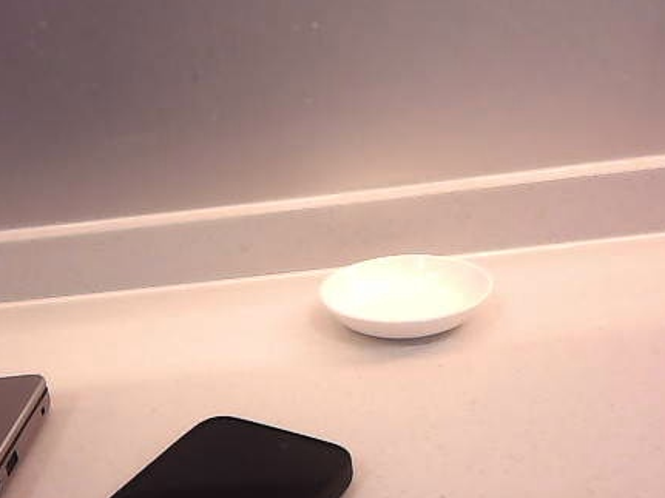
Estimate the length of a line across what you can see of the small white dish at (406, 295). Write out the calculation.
Actual size ≈ 9.9 cm
Edge pixels: (318, 297), (489, 297)
Apparent size = 489 − 318 = 171 px
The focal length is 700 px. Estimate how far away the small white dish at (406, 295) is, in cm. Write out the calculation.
Depth = focal length × actual size / apparent size = 700 × 9.9 / 171 = 40.5 cm
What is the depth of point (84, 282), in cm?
52.5
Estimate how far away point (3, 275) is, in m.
0.523
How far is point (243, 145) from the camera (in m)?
0.496
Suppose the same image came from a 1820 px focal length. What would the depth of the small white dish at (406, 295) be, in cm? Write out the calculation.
Depth = focal length × actual size / apparent size = 1820 × 9.9 / 171 = 105.4 cm
